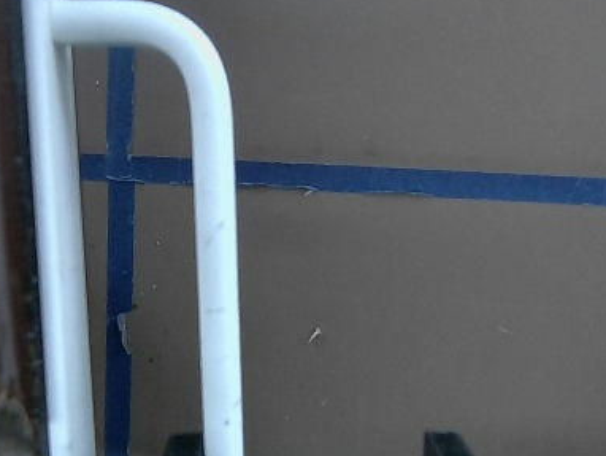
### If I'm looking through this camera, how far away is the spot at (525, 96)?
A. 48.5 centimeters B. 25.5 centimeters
B.

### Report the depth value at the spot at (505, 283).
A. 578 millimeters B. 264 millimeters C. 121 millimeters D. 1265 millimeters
B.

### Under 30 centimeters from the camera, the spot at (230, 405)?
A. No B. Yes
B.

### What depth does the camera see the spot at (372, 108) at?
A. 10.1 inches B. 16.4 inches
A.

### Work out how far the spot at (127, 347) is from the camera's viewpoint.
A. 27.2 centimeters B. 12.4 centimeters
A.

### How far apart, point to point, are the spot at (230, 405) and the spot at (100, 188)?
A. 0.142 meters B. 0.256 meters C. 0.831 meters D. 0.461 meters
A.

